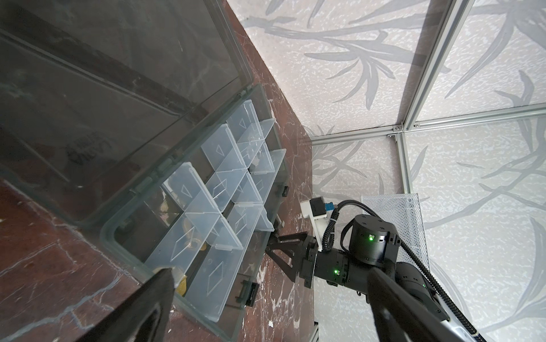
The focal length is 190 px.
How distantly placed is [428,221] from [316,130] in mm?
535

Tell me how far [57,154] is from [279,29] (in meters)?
0.447

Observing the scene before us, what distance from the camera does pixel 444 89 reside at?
588 mm

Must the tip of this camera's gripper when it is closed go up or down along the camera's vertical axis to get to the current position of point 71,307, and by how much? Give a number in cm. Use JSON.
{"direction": "down", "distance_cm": 4.2}

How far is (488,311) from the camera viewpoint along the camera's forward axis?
1.920 ft

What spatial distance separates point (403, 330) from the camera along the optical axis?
0.070m

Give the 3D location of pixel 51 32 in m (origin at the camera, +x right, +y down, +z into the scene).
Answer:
(-0.159, -0.093, 0.137)

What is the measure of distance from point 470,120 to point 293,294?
853 millimetres

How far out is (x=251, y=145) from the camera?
298 millimetres

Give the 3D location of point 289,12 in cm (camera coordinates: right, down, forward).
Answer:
(3.6, -30.7, 39.7)

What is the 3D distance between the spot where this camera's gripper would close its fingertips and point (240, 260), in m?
0.149

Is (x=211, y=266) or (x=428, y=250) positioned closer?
(x=211, y=266)

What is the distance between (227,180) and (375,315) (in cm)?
20.2

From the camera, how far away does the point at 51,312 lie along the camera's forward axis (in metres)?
0.129

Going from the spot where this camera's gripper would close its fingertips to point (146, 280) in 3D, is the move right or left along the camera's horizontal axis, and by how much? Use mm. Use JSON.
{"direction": "left", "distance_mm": 95}

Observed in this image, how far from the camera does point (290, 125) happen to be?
2.065 feet

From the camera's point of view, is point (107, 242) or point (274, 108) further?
point (274, 108)

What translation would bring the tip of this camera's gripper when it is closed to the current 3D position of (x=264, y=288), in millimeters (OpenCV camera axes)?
(-16, 180, 305)

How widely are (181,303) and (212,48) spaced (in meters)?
0.311

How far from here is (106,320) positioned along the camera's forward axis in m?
0.063

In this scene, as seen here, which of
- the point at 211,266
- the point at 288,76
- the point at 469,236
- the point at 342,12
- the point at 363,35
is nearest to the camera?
the point at 211,266

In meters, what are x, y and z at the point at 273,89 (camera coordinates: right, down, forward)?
(0.005, -0.205, 0.519)

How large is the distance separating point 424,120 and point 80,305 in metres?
0.995

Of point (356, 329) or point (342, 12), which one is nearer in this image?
point (342, 12)

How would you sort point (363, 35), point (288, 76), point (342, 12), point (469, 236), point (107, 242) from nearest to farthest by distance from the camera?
point (107, 242), point (342, 12), point (363, 35), point (288, 76), point (469, 236)

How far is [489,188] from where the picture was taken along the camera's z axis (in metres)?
0.655

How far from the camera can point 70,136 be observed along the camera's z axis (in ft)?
0.468
